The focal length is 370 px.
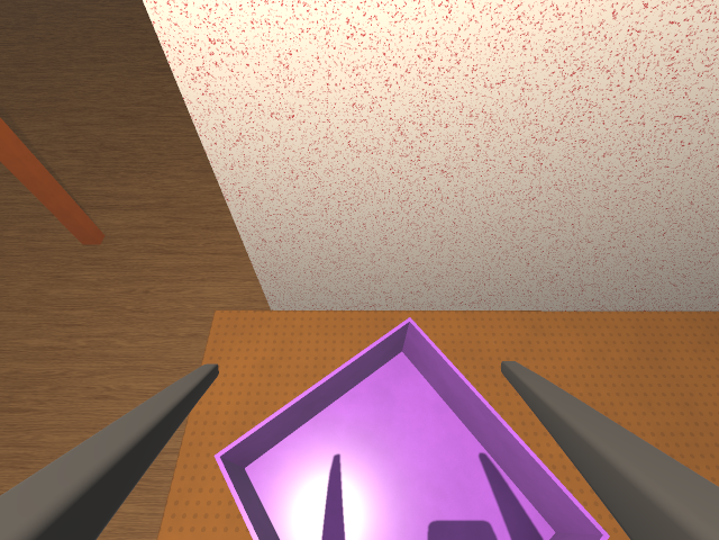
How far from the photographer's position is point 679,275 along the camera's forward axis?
72.9cm

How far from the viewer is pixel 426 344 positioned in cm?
38.3

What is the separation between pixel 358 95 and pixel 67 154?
229.2 centimetres

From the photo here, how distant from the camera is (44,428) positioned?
3.983 feet

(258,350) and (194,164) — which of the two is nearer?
(258,350)

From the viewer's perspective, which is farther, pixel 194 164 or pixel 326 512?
pixel 194 164

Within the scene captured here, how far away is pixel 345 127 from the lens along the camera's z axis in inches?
18.01

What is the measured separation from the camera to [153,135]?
6.905 feet

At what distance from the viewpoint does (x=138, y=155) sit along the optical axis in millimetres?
2003

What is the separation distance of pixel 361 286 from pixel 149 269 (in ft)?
3.990

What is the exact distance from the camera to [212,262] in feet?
5.239

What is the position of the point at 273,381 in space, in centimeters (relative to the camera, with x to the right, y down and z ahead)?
(-10.3, 13.4, 43.8)

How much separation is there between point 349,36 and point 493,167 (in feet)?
0.842

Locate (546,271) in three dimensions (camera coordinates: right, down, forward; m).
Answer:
(0.368, 0.003, 0.720)

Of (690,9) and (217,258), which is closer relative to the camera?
(690,9)

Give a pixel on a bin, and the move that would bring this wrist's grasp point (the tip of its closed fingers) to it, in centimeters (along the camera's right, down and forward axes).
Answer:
[397,459], offset (4.0, 16.9, 26.8)

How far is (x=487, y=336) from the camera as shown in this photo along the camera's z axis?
1.547ft

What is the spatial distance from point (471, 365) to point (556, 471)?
0.443 ft
